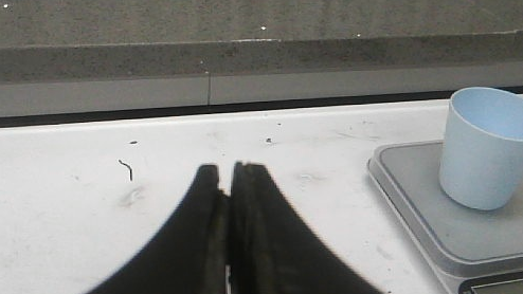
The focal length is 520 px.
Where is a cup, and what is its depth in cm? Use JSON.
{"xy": [478, 159], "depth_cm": 40.4}
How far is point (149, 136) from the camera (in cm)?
56.4
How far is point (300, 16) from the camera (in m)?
0.64
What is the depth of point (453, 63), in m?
0.64
